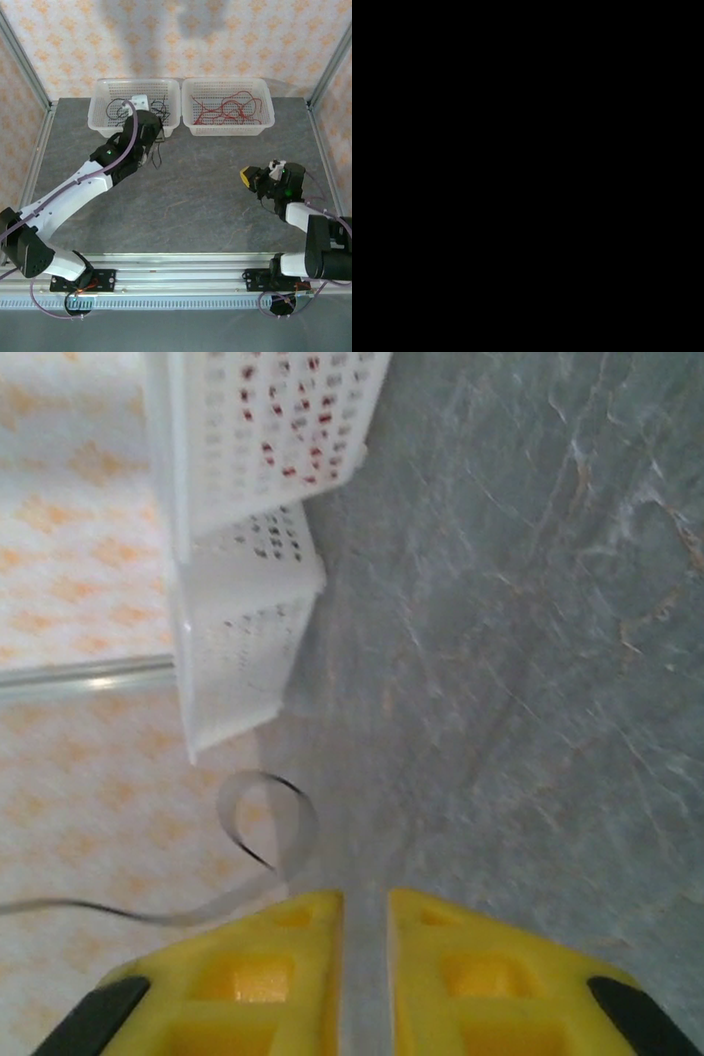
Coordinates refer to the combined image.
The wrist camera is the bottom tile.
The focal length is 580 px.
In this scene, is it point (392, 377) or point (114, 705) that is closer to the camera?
point (392, 377)

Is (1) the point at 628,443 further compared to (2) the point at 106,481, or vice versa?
(2) the point at 106,481

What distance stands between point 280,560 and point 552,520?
24.9 cm

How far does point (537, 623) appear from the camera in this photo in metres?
0.20

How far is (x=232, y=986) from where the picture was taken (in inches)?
2.87

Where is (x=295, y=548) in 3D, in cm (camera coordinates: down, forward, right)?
(-11.1, 41.1, -4.0)

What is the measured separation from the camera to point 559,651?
0.617 feet

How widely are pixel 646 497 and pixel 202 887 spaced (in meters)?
0.84

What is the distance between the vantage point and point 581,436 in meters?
0.16

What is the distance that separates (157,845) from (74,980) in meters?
0.20

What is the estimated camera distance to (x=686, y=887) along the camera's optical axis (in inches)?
5.97

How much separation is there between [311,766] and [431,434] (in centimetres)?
36.3

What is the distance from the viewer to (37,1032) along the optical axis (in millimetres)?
743

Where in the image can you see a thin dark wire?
(259, 859)

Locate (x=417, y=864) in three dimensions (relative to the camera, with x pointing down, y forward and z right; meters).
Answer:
(0.093, 0.332, 0.038)

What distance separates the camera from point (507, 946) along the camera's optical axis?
0.231 ft

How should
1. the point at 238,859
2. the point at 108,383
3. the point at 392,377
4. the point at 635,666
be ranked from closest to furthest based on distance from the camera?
the point at 635,666 → the point at 392,377 → the point at 108,383 → the point at 238,859

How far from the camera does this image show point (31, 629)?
2.614ft
